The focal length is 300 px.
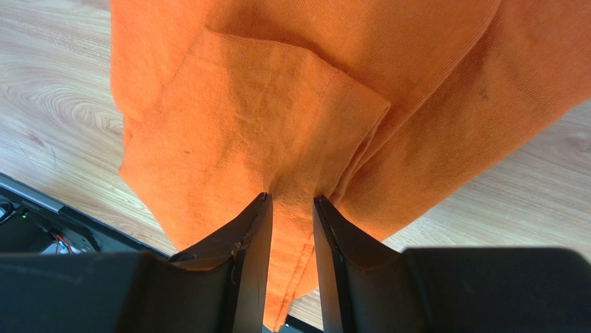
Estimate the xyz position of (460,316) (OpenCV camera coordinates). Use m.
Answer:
(0.017, 0.015, 0.029)

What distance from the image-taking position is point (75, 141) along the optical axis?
24.1 cm

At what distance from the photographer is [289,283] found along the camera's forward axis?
0.732ft

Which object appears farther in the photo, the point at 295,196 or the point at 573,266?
the point at 295,196

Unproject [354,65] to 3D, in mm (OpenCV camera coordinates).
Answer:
(22, -34, 103)

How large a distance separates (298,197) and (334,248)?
0.068 meters

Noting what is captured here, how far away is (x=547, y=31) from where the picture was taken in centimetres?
7.9

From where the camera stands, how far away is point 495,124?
0.319 feet

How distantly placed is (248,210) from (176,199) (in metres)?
0.075

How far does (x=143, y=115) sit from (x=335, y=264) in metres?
0.136

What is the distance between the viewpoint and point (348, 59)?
102 mm

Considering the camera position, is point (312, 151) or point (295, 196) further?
point (295, 196)

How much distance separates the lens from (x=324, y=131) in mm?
118

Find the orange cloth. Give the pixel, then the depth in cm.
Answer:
[277, 104], 11.9 cm

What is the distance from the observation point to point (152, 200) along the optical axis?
0.185m

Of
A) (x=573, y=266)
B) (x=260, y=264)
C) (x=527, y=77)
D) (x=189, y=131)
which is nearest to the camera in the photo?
(x=573, y=266)

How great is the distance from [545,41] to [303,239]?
0.139m

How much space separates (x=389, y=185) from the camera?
0.129 metres
